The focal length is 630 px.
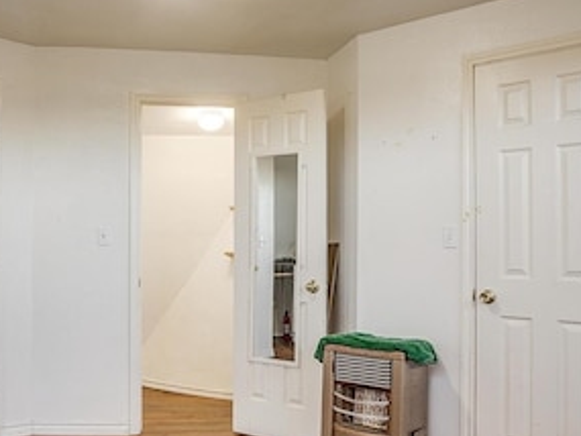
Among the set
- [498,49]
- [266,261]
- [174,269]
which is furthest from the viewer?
[174,269]

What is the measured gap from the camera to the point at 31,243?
3.54 metres

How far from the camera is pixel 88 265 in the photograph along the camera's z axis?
3589 millimetres

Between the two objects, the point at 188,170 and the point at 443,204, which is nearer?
the point at 443,204

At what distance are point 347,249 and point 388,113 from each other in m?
0.78

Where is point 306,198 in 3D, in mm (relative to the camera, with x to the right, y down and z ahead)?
(69, -105, 3670)

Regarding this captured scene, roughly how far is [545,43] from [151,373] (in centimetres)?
369

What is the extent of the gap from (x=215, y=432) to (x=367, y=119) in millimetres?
2065

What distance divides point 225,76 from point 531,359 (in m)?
2.26

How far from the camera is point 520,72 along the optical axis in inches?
125

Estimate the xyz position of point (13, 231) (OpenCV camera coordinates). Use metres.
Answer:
(-1.64, 0.08, 3.47)

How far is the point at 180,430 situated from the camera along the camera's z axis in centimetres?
380

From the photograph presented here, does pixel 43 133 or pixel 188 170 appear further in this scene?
pixel 188 170

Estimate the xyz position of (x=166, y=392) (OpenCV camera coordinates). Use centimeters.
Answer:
(-103, 143, 498)

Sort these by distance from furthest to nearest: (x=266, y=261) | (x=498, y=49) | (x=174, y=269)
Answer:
(x=174, y=269), (x=266, y=261), (x=498, y=49)

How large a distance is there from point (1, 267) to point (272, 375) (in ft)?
5.65

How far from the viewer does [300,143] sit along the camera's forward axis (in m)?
3.70

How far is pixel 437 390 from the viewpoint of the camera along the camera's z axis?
3.30m

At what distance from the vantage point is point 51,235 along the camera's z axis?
3.56 metres

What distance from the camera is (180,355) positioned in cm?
503

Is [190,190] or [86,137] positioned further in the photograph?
[190,190]

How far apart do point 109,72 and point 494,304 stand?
8.07ft

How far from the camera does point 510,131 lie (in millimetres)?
3188
